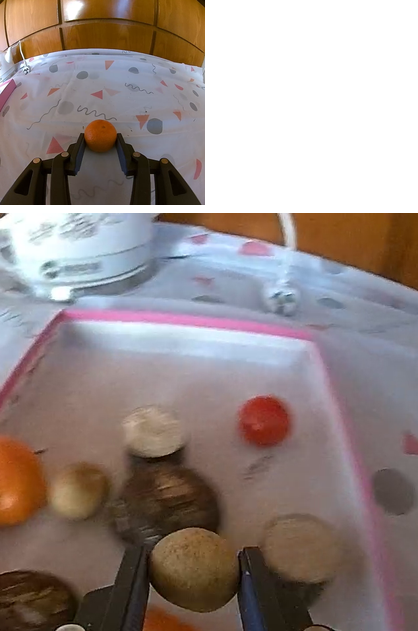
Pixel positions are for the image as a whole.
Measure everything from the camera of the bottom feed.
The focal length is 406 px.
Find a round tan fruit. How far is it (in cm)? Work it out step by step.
Pixel: (195, 569)
Endpoints: (194, 527), (194, 612)
Span in pixels = 612 − 527 = 85 px
Physical span ≈ 2.4 cm
Depth = focal length × physical span / span in pixels = 406 × 2.4 / 85 = 11.5 cm
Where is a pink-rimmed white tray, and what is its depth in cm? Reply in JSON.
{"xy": [348, 455], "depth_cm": 19.4}
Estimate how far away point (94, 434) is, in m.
0.223
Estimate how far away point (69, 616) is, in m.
0.130
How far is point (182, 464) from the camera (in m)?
0.215
